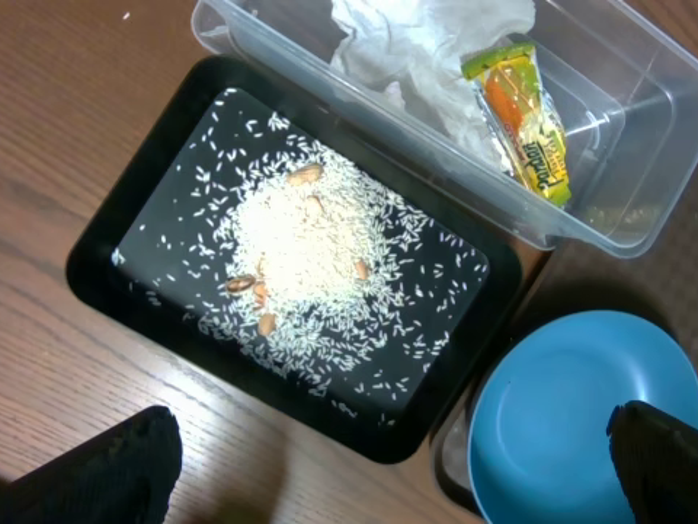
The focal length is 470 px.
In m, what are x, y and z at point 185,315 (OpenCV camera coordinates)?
(-0.119, 0.039, 0.358)

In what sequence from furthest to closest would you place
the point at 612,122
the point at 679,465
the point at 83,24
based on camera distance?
the point at 612,122
the point at 83,24
the point at 679,465

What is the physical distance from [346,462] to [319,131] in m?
0.260

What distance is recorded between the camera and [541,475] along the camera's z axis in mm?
391

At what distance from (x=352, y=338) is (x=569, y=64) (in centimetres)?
27.2

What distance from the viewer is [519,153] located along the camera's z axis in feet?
1.148

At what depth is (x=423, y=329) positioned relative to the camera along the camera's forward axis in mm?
374

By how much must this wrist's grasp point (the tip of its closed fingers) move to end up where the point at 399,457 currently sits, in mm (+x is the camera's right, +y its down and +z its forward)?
(31, 116, 264)

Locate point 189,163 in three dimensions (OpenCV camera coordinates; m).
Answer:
(-0.113, -0.070, 0.350)

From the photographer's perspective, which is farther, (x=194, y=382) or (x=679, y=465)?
(x=194, y=382)

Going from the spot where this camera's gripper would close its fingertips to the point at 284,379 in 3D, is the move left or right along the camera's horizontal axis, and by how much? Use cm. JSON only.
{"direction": "left", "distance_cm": 5.6}

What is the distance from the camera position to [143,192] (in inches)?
13.64

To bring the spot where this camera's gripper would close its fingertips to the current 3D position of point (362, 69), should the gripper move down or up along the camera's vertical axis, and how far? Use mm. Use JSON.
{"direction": "up", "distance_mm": 166}

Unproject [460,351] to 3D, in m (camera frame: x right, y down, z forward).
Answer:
(0.090, 0.072, 0.374)

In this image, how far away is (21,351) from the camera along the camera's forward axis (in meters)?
0.354

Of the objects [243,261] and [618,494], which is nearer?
[243,261]

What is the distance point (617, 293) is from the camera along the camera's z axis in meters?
0.390

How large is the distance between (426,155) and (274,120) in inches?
4.55

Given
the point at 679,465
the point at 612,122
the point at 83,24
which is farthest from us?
the point at 612,122

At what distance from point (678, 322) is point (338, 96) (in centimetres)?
35.4

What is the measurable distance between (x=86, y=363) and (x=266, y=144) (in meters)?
0.205

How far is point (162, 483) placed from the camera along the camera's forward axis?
0.092m

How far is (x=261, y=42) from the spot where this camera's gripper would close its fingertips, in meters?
0.258

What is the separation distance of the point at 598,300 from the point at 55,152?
1.423 ft

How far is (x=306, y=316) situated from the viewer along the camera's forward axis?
0.365m

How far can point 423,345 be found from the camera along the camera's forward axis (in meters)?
0.375
